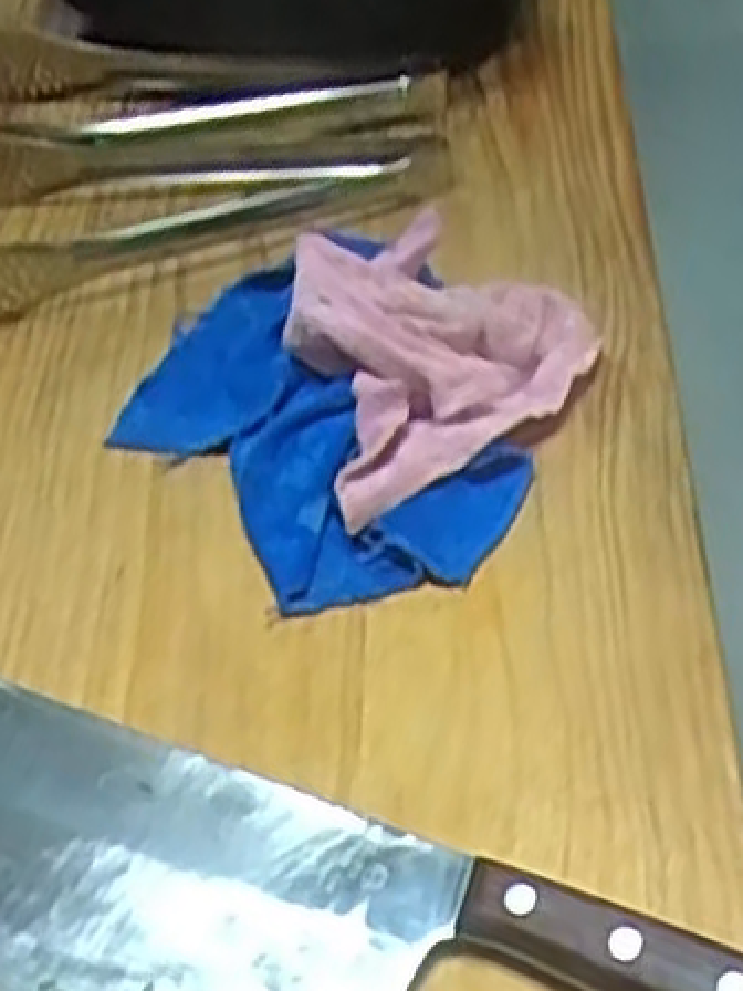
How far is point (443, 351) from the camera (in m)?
0.620
